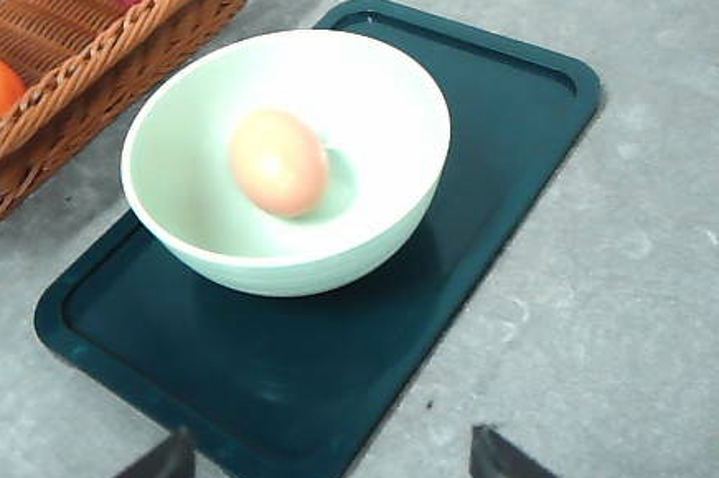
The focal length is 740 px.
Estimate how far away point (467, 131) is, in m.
0.37
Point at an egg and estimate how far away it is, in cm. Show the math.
Pixel: (279, 164)
Edge pixels: (246, 195), (310, 131)
Span in the image = √((310 − 246)² + (195 − 131)²) = 91 px
True span ≈ 4.1 cm
Distance from the camera = focal length × true span ÷ span in the image = 740 × 4.1 ÷ 91 = 33.3 cm
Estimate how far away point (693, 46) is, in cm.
39.1
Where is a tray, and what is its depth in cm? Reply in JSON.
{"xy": [279, 386], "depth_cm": 30.3}
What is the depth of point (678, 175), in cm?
34.5
